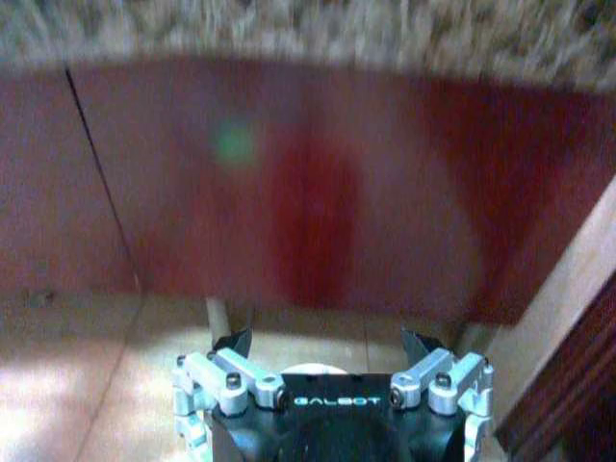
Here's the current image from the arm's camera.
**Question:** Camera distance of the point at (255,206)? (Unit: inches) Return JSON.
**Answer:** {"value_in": 20.0}

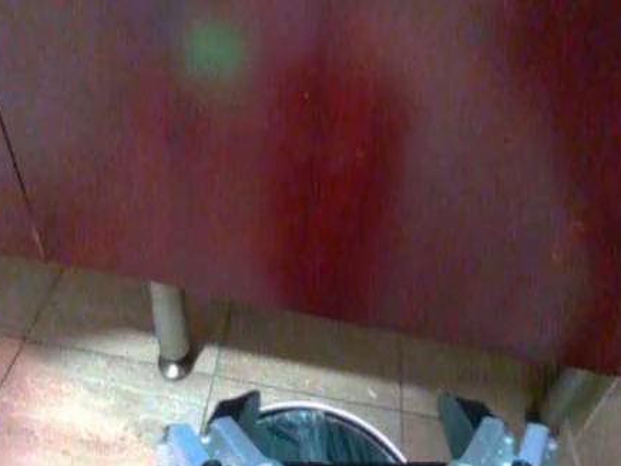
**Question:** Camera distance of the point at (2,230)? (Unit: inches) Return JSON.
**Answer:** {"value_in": 22.3}

